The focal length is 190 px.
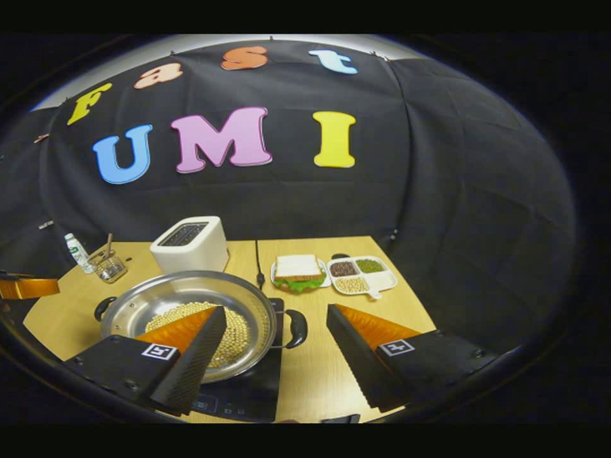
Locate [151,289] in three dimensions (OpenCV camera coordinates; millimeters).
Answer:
(-264, 116, 238)

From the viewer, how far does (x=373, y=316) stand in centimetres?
11.6

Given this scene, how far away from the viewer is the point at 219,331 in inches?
4.37

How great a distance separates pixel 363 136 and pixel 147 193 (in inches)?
37.25

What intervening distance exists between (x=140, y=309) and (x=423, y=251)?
1.03m

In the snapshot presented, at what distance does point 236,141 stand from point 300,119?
248 millimetres

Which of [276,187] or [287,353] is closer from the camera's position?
[287,353]

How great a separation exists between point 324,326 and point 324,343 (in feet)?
0.13

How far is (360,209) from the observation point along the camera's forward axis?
824 millimetres

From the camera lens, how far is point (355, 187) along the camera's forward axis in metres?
0.77

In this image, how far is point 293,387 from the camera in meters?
0.17

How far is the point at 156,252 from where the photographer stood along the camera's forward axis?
0.30 m

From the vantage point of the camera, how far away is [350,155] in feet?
2.27

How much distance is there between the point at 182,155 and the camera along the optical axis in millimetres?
564

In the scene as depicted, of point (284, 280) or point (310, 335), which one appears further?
point (284, 280)

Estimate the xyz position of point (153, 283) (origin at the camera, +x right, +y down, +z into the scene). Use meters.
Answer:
(-0.262, 0.105, 0.244)

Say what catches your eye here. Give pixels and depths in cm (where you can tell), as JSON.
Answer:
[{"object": "black induction cooktop", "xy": [253, 388]}, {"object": "pot", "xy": [164, 305], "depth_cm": 24.1}]

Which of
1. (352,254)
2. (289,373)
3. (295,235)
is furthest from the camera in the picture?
(295,235)
